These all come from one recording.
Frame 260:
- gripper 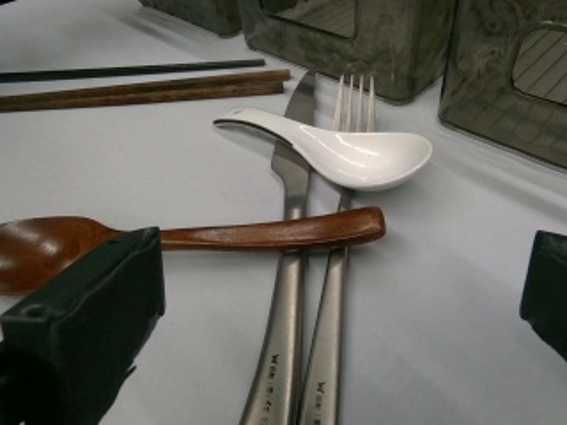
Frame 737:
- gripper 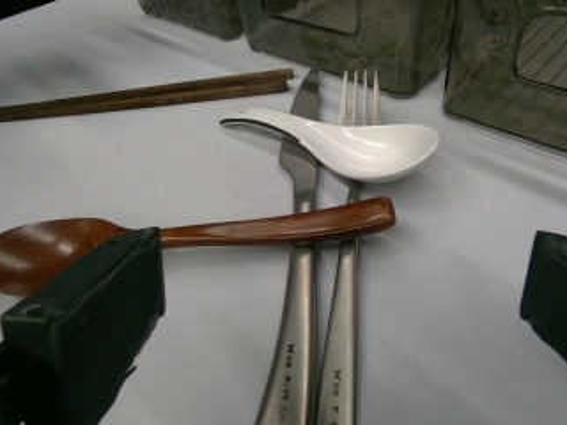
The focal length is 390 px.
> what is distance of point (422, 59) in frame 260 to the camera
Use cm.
21.0
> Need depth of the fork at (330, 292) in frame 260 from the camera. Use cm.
14.2
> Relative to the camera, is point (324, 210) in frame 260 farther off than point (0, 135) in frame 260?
No.
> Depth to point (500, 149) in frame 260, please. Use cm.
18.6
